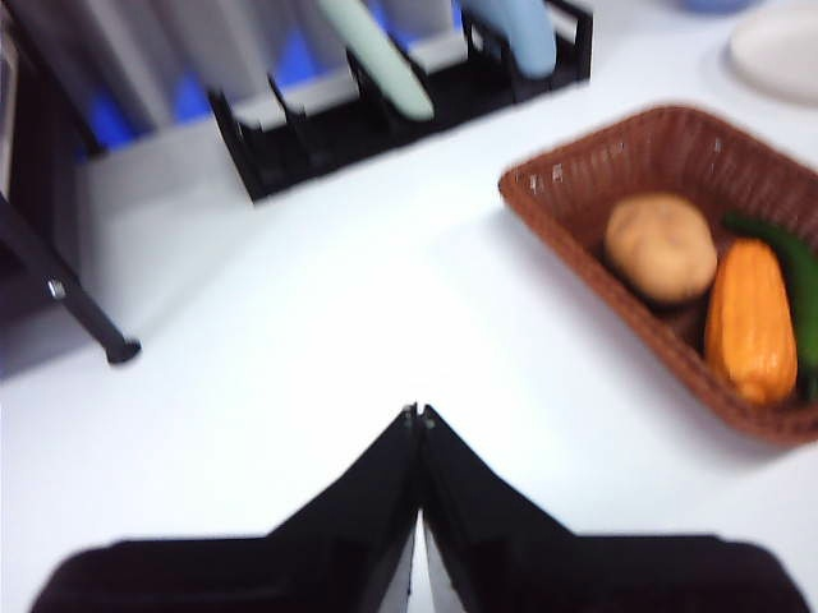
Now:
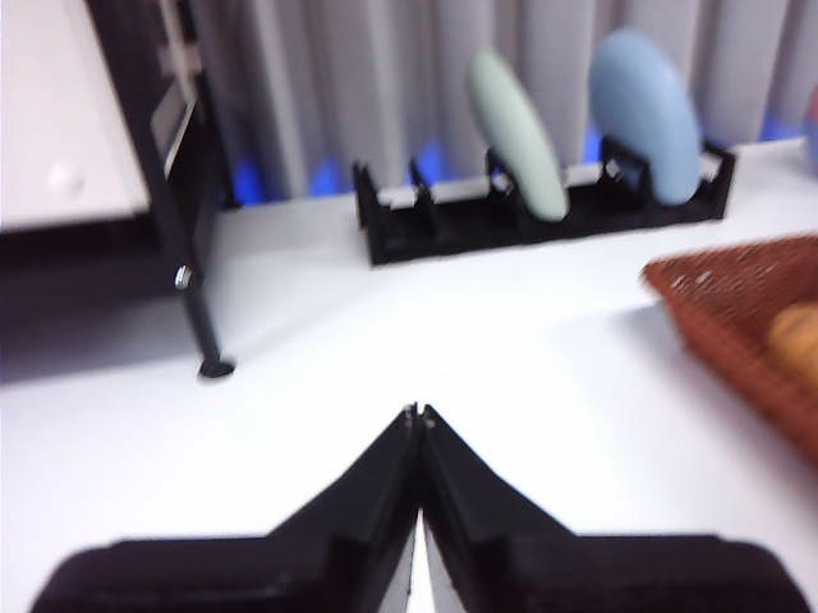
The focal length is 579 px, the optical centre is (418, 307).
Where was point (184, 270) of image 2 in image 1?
[54, 282]
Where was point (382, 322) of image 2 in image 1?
[273, 267]
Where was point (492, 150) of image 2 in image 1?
[349, 52]
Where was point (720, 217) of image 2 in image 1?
[587, 76]
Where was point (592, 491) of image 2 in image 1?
[471, 402]
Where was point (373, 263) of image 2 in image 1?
[254, 199]
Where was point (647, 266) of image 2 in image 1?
[503, 177]
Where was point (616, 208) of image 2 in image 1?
[485, 89]
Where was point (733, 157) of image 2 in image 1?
[588, 16]
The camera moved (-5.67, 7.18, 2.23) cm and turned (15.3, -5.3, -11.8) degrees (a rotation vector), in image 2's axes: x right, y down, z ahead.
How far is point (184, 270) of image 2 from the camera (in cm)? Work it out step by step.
In image 1: (54, 282)
Lens distortion: small
Without the rotation = (54, 282) rotated by (-15.3, 5.3, 11.8) degrees = (119, 369)
Parallax in y = 369 - 270 = 99 px
Pixels from centre = 369 - 307 = 62 px
Depth = (focal length * move down - pixels from centre * move ahead) / parallax = (579 * 7.18 - 62 * 2.23) / 99 = (4157.22 - 138.26) / 99 = 4018.96 / 99 = 40.6 cm
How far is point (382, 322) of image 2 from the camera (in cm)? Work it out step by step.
In image 1: (273, 267)
Lens distortion: small
Without the rotation = (273, 267) rotated by (-15.3, 5.3, 11.8) degrees = (323, 398)
Parallax in y = 398 - 322 = 76 px
Pixels from centre = 398 - 307 = 91 px
Depth = (focal length * move down - pixels from centre * move ahead) / parallax = (579 * 7.18 - 91 * 2.23) / 76 = (4157.22 - 202.93) / 76 = 3954.29 / 76 = 52.0 cm
